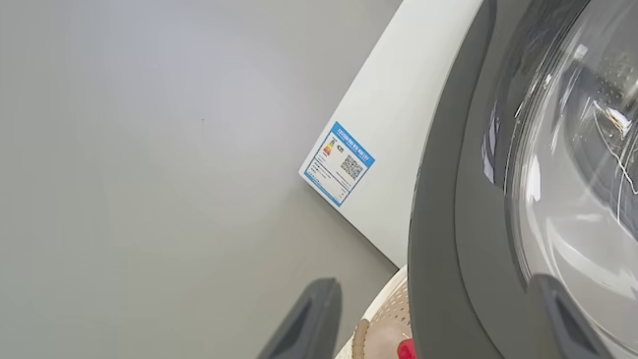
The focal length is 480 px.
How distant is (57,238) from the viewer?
55.8 cm

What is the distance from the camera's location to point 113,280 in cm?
55.1

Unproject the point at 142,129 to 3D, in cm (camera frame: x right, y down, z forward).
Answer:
(-22.8, -6.5, 70.6)

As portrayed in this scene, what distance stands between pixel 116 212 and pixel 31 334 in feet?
0.54

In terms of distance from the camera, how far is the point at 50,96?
2.220ft

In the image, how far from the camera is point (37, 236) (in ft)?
1.81

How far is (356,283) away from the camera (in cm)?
62.1

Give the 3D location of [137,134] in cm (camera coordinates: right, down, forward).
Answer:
(-23.1, -5.8, 69.7)

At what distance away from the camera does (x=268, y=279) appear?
0.62 m

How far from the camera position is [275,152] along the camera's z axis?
2.562 ft

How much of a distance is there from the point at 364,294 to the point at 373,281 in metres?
0.03

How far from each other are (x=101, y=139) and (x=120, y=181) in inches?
2.63

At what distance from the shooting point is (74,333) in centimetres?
49.9

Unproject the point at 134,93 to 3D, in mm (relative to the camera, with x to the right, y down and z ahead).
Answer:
(-248, -117, 741)

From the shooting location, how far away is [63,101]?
0.68 meters
